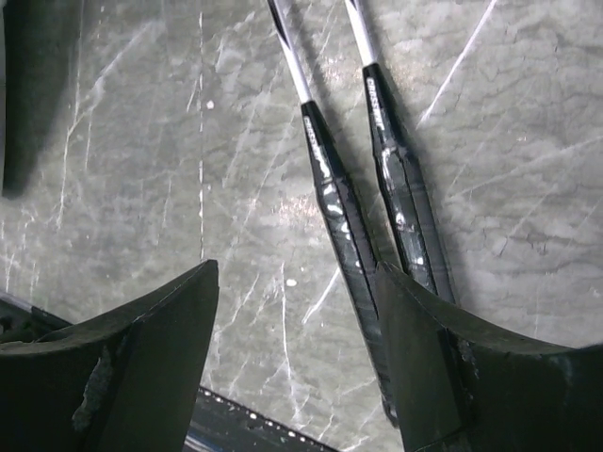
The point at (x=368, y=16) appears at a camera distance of 8.1 inches.
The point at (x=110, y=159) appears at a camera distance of 12.9 inches.
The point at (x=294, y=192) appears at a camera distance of 10.0 inches.
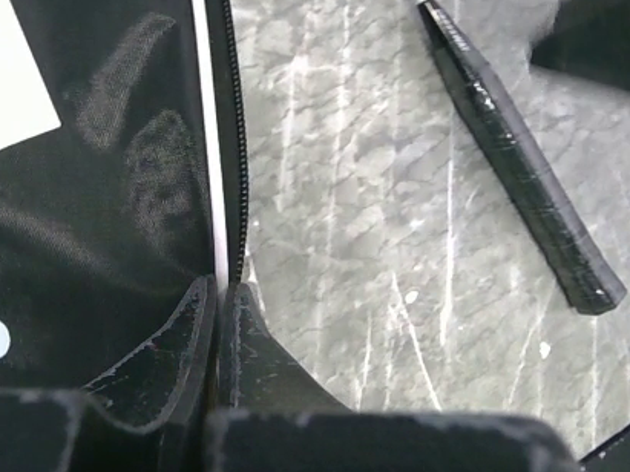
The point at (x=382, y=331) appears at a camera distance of 12.1 inches.
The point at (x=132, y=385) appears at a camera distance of 3.2 inches.
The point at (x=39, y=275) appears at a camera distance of 6.1 inches.
